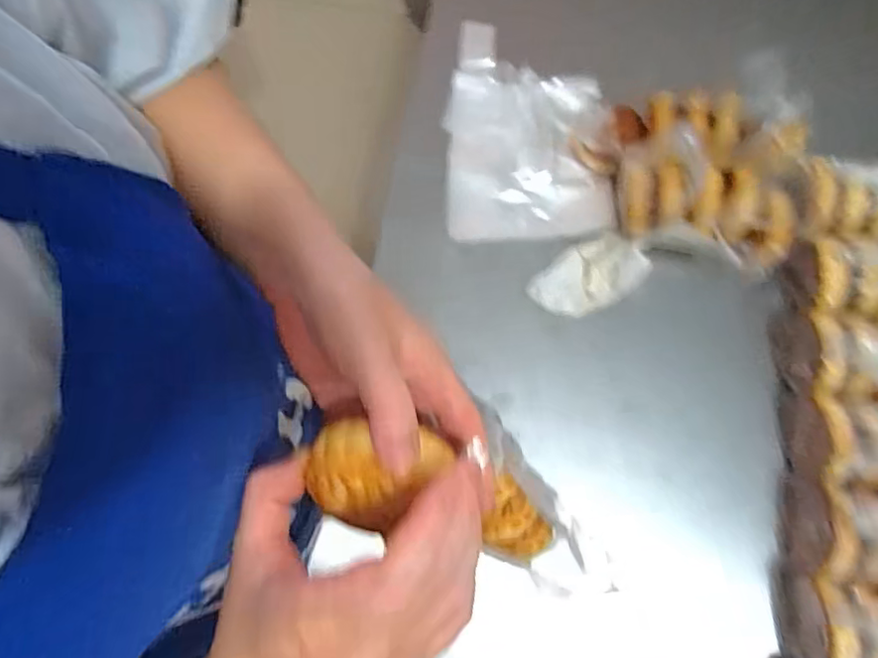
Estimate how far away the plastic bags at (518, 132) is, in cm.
66.6
